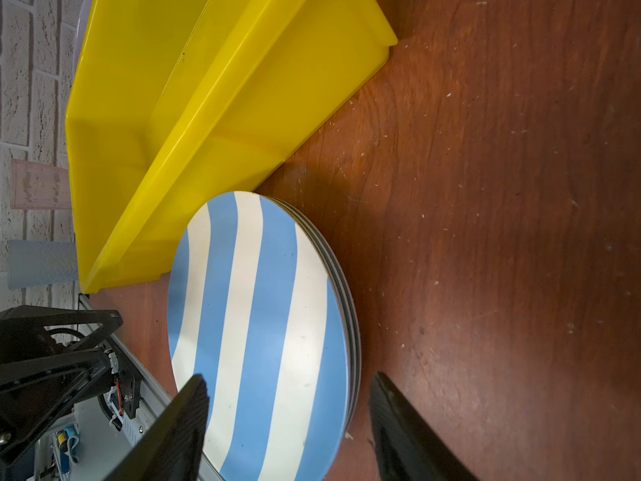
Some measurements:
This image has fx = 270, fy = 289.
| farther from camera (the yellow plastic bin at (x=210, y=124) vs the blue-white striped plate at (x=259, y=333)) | blue-white striped plate |
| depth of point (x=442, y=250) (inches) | 6 |
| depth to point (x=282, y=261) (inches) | 7 |
